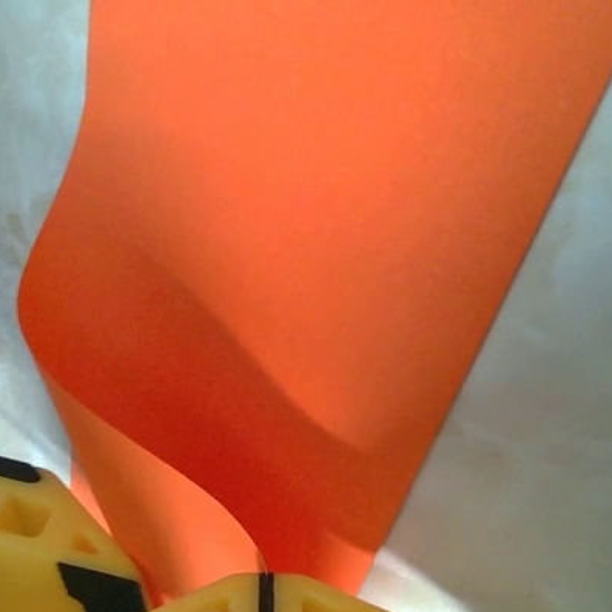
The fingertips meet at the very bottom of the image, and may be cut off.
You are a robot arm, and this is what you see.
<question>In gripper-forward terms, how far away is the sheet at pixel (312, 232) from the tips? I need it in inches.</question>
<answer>About 1.0 in, forward only.</answer>
